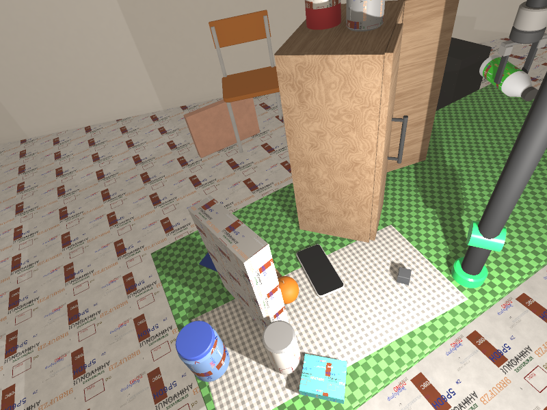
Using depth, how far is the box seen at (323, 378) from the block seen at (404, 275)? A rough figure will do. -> The distance is about 313 mm.
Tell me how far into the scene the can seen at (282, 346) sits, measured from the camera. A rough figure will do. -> 629 mm.
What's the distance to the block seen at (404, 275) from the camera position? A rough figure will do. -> 799 mm from the camera.
